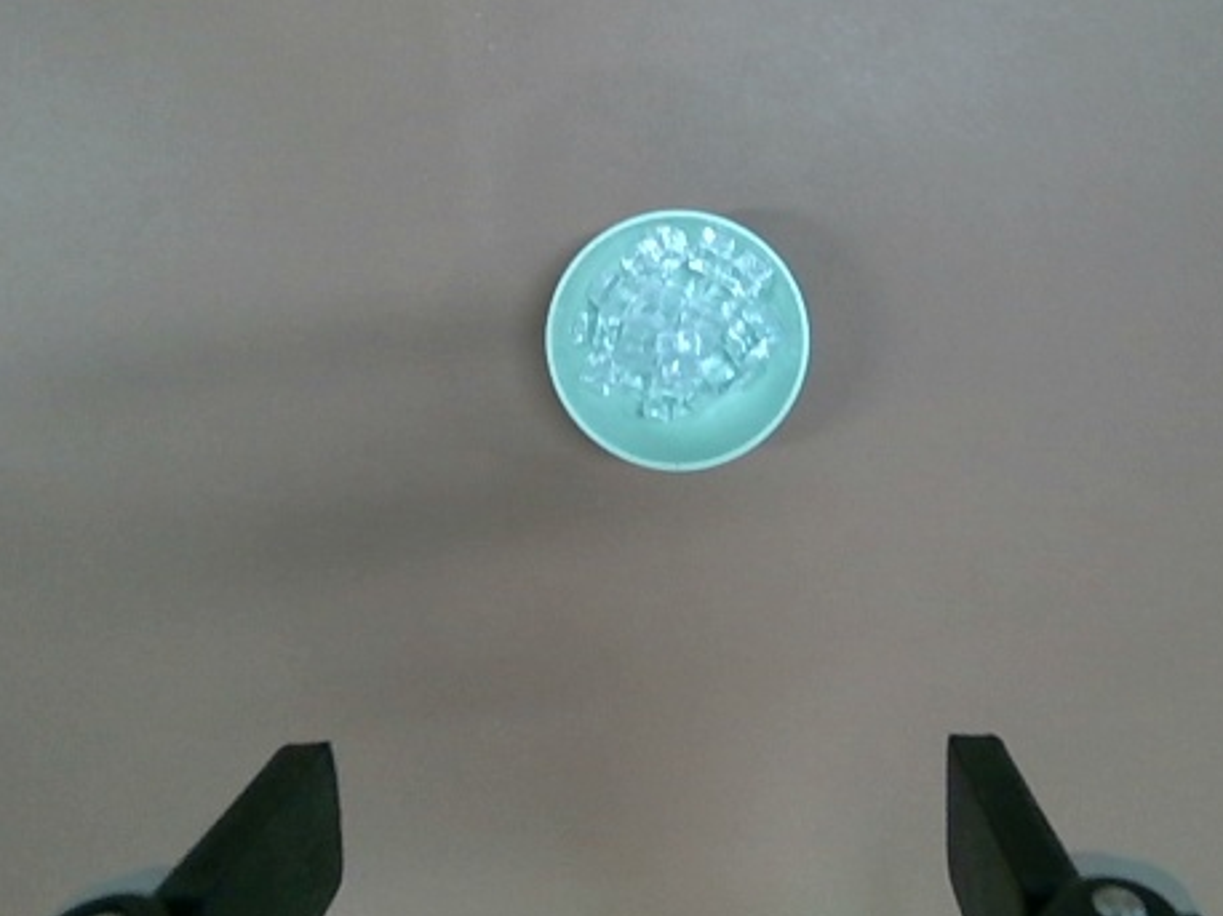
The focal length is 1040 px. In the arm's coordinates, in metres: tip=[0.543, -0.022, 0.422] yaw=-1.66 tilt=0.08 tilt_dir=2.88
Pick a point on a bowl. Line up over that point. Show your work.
Bowl: at (682, 340)
Spot straight below the gripper: (693, 350)
Gap right in the image ≈ -0.006 m
Gap up in the image ≈ 0.006 m
Image right, in the arm's axes = (cos(yaw), sin(yaw)) = (cos(-1.66), sin(-1.66)) = (-0.089, -0.996)
Image up, in the arm's axes = (-sin(yaw), cos(yaw)) = (0.996, -0.089)
Move = gap right * image right + gap up * image up = -0.006 * (-0.089, -0.996) + 0.006 * (0.996, -0.089) = (0.007, 0.005) m
Goal = tip + move = (0.543, -0.022) + (0.007, 0.005) = (0.550, -0.017) m
Length of the move = sqrt(0.007^2 + 0.005^2) = 0.009 m
Lined up to begin with (within 0.02 m)? 0.009 < 0.02, so yes
